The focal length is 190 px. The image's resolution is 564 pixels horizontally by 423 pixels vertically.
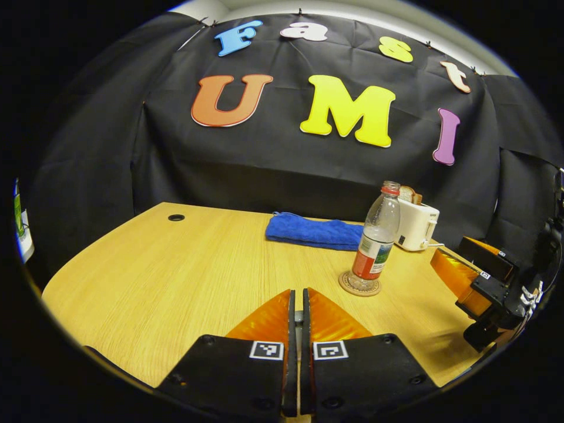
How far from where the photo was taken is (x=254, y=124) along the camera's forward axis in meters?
0.587

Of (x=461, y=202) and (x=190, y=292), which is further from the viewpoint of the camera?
(x=461, y=202)

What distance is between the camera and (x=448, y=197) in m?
0.564

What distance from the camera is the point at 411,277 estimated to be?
0.334 meters

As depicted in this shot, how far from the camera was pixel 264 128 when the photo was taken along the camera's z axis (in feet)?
1.937

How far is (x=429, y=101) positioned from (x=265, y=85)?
2.350 feet

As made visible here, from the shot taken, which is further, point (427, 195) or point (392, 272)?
point (427, 195)

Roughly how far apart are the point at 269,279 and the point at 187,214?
41.3cm

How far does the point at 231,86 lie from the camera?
1.822 ft

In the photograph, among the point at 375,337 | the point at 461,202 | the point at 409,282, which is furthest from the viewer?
the point at 461,202

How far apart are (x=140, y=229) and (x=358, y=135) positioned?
0.770 metres

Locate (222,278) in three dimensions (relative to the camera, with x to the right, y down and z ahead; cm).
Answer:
(-10.7, 13.4, 30.3)

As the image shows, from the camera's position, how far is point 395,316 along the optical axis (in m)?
0.221

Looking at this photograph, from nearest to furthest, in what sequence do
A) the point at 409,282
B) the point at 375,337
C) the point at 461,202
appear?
the point at 375,337, the point at 409,282, the point at 461,202

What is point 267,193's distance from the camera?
650 mm

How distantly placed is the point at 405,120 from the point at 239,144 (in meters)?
0.644

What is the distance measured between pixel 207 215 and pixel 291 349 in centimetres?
58.4

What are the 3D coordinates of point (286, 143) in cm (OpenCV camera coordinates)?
(1.1, -26.3, 59.9)

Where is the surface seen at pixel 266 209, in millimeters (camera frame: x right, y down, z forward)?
(-56, -8, 674)

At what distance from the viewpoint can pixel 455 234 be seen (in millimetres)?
580

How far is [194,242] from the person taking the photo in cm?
41.3

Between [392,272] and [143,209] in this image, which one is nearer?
[392,272]

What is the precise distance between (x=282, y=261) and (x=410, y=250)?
392 mm
